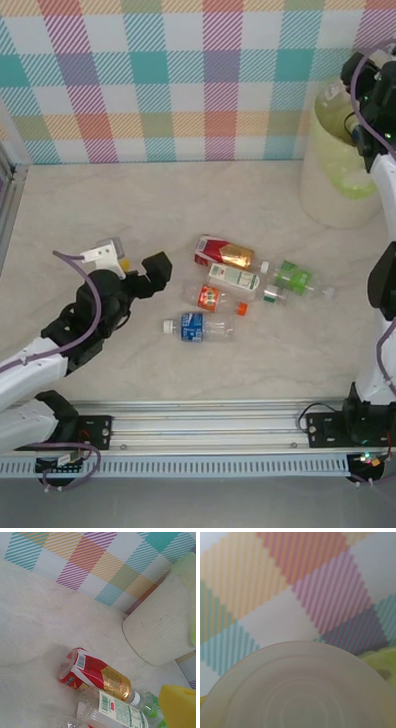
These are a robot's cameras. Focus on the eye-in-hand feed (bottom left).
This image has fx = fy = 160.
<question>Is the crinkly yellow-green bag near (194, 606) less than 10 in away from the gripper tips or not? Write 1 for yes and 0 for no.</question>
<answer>0</answer>
